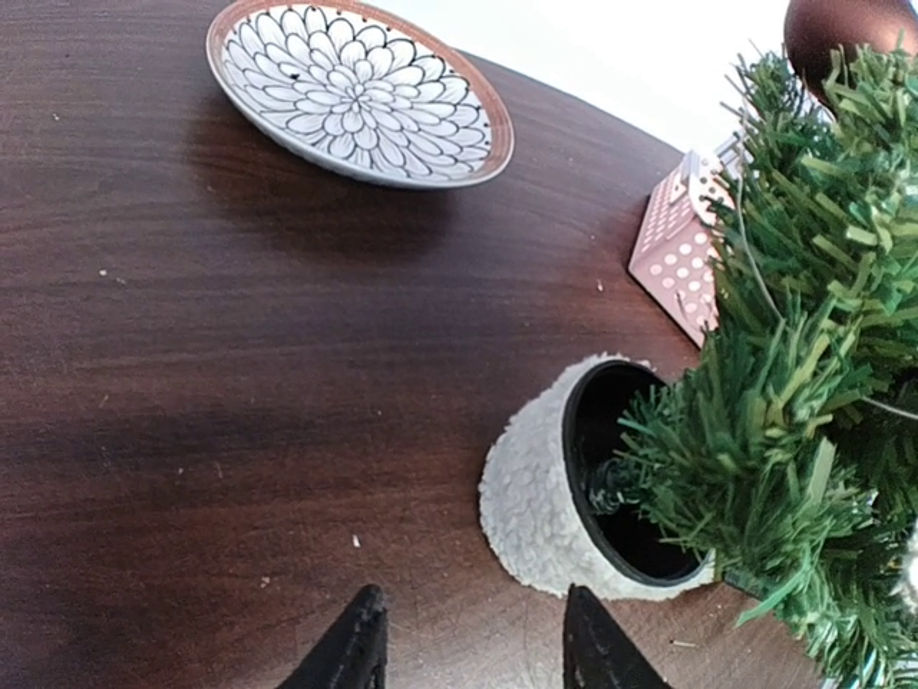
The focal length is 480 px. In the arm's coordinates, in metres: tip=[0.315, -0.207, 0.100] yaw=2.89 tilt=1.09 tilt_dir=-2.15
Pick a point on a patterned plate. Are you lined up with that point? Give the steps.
Patterned plate: pixel (355, 89)
Where the gripper would land, going straight down: (349, 615)
Error right in the picture ≈ -0.052 m
Error up in the picture ≈ 0.296 m
Picture right, in the arm's axes = (cos(yaw), sin(yaw)) = (cos(2.89), sin(2.89)) = (-0.969, 0.249)
Picture up, in the arm's axes = (-sin(yaw), cos(yaw)) = (-0.249, -0.969)
Move = error right × picture right + error up × picture up = -0.052 × (-0.969, 0.249) + 0.296 × (-0.249, -0.969) = (-0.023, -0.300) m
New position = tip + move = (0.315, -0.207) + (-0.023, -0.300) = (0.292, -0.507) m
Distance to move = √((-0.023)² + (-0.300)²) = 0.301 m
Lined up (within 0.02 m)? 0.301 ≥ 0.02, so no
